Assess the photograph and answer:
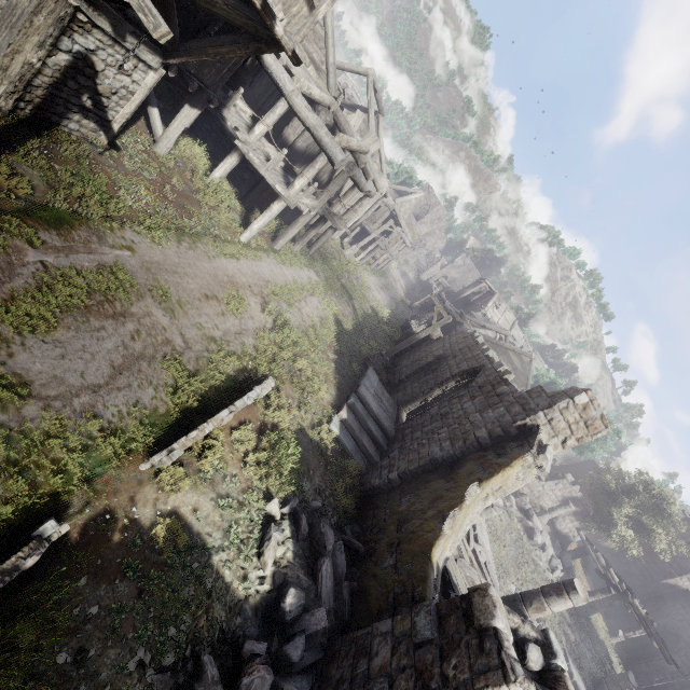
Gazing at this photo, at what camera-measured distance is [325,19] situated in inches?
527

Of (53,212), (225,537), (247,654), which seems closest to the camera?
(247,654)

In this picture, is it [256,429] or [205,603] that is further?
[256,429]

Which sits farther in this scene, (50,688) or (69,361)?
(69,361)

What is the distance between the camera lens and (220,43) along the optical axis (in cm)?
793

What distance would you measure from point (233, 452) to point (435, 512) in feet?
16.2

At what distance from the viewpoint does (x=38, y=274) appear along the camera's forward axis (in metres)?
5.93

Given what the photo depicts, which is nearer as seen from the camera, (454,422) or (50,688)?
(50,688)

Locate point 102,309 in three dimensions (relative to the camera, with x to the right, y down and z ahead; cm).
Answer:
(-467, -68, 666)

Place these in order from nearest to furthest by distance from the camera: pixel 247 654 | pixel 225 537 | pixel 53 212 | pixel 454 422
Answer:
1. pixel 247 654
2. pixel 225 537
3. pixel 53 212
4. pixel 454 422

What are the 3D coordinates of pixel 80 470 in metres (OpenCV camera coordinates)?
(-3.91, 1.85, 5.09)

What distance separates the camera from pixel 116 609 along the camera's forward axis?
15.5 feet

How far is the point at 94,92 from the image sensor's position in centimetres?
816

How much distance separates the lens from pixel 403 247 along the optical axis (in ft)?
148

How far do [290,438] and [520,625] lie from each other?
6181 mm

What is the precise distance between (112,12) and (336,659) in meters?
13.1

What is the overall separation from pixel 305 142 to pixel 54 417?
13568 millimetres

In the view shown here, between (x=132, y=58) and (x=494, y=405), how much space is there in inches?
525

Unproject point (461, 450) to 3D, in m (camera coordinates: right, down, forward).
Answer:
(3.24, 2.91, 9.56)

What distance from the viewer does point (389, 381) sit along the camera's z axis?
19016mm

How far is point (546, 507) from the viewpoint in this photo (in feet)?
82.1

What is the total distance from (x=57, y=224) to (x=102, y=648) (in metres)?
7.26

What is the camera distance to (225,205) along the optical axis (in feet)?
42.2
